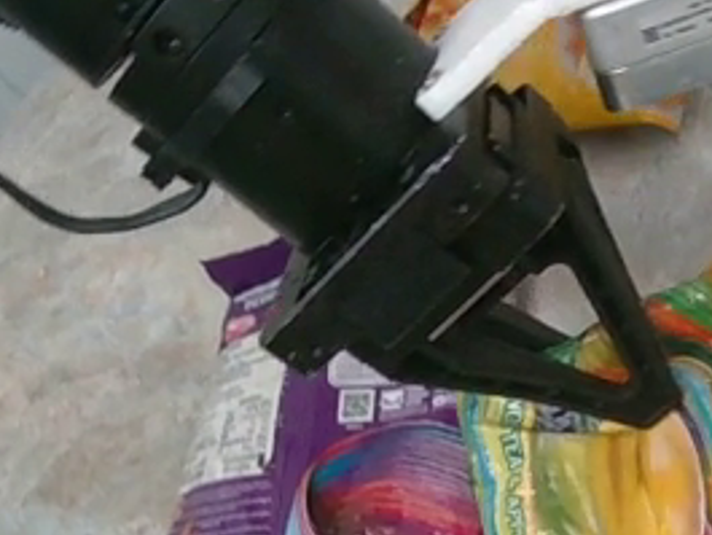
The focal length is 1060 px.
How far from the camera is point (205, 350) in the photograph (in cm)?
45.5

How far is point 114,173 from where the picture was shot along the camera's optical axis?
586mm

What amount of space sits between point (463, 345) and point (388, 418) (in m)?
0.089

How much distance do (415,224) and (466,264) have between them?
15 mm

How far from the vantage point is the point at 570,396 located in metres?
0.266

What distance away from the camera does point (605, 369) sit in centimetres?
27.6

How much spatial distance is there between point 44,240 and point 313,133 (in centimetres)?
38.1

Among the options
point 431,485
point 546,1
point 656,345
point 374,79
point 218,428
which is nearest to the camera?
point 546,1

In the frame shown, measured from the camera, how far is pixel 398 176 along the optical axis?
0.733ft

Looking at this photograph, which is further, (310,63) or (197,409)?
(197,409)

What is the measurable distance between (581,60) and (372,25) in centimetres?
18.6

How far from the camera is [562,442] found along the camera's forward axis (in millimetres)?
282

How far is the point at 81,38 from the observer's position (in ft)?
0.752

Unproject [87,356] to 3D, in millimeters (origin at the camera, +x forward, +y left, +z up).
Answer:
(498, 118, -41)

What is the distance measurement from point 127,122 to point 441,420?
13.46 inches

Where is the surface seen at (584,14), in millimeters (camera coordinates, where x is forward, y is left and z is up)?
(211, -46, 50)

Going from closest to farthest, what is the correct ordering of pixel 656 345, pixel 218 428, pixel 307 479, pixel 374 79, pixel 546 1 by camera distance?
pixel 546 1, pixel 374 79, pixel 656 345, pixel 307 479, pixel 218 428

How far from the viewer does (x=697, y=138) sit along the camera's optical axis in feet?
1.230

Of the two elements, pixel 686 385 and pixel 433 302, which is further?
pixel 686 385

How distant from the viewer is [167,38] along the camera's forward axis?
0.226 m

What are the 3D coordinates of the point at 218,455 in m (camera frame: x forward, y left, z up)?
(0.365, 0.045, -0.064)

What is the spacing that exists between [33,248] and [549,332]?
36.5 centimetres

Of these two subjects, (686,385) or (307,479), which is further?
(307,479)
